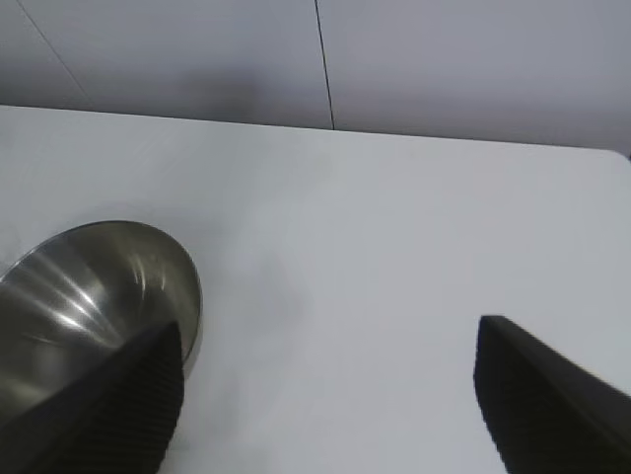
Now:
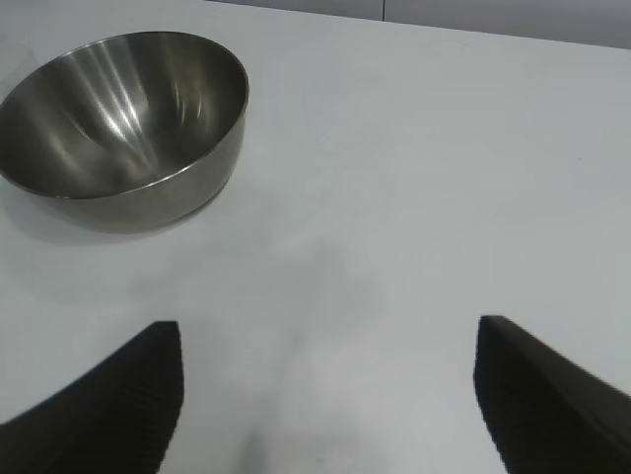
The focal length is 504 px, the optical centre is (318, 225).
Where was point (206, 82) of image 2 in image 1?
[150, 262]
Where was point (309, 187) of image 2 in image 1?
[264, 357]
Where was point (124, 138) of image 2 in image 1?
[80, 327]
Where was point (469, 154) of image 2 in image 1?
[414, 293]
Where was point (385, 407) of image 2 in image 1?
out of view
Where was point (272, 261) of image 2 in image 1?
[237, 458]
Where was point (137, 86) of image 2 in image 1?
[83, 275]
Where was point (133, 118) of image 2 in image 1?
[88, 303]
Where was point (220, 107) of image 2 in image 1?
[167, 286]
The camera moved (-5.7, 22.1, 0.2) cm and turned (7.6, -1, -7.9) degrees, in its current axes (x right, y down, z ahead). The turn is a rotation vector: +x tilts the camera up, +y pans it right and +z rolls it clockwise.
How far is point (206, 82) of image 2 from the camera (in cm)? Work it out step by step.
Match in image 1: (150, 262)
Lens distortion: small
Corrected for the turn = (150, 262) rotated by (-7.6, 1, 7.9) degrees = (149, 306)
Shift in y = 306 - 82 = 224 px
Pixels from centre = 306 - 225 = 81 px
Depth = (focal length · move down - pixels from centre · move ahead) / shift = (504 · 22.1 - 81 · 0.2) / 224 = (11138.4 - 16.2) / 224 = 11122.2 / 224 = 49.7 cm
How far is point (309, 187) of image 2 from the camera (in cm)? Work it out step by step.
Match in image 1: (264, 357)
Lens distortion: small
Corrected for the turn = (264, 357) rotated by (-7.6, 1, 7.9) degrees = (248, 422)
Shift in y = 422 - 187 = 235 px
Pixels from centre = 422 - 225 = 197 px
Depth = (focal length · move down - pixels from centre · move ahead) / shift = (504 · 22.1 - 197 · 0.2) / 235 = (11138.4 - 39.4) / 235 = 11099 / 235 = 47.2 cm
